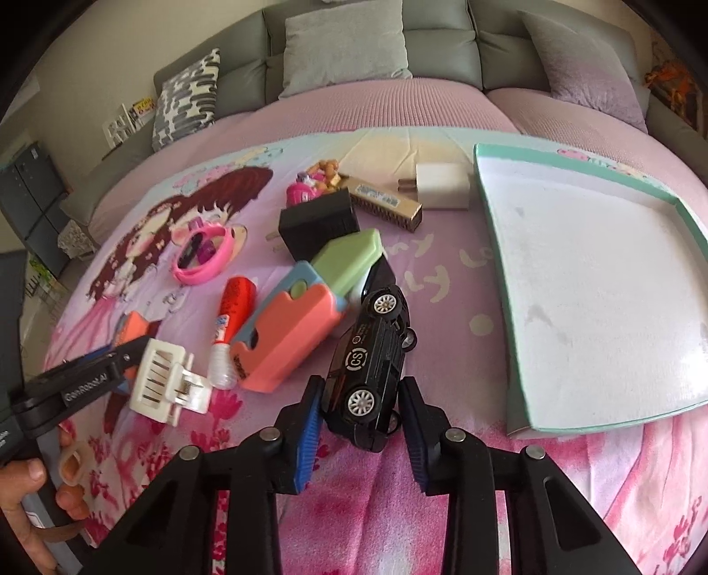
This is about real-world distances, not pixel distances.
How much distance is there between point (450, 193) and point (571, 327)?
0.129m

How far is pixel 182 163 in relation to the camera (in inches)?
21.57

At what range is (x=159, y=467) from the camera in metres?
0.120

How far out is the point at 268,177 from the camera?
277 mm

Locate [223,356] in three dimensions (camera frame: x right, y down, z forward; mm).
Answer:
(-79, 26, 143)

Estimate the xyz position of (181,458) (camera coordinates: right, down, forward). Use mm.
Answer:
(-54, 44, 61)

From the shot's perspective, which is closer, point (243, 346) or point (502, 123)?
point (243, 346)

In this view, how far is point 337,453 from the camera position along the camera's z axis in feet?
0.387

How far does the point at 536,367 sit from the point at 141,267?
1.258 ft

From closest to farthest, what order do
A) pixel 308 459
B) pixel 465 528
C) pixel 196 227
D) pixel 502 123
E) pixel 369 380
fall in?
pixel 465 528 < pixel 308 459 < pixel 369 380 < pixel 196 227 < pixel 502 123

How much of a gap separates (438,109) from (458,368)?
0.467 metres

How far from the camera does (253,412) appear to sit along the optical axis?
13.7 cm

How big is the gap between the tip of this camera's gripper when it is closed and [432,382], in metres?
0.036

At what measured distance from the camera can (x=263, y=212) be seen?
0.787 feet

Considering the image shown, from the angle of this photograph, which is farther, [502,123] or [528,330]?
[502,123]

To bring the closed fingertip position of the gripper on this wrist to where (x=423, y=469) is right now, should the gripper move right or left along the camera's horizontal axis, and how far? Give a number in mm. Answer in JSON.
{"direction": "right", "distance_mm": 18}

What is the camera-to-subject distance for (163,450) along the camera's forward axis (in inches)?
5.01

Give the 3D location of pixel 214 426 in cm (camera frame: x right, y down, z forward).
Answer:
(-8.5, 6.7, 13.4)

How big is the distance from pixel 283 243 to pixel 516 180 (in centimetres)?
21.8

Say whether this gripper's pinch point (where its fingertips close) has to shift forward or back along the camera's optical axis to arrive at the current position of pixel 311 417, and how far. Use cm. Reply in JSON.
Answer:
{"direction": "back", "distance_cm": 4.1}

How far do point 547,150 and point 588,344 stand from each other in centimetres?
27.7

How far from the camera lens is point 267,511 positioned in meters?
0.049

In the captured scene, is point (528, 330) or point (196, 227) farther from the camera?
point (196, 227)

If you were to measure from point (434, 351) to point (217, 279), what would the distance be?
17.7 centimetres

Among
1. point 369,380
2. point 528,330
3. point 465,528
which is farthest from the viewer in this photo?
point 528,330

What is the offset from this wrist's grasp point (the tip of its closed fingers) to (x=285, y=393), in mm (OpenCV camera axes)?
(-41, 8, 11)

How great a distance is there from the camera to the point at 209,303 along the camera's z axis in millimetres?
190
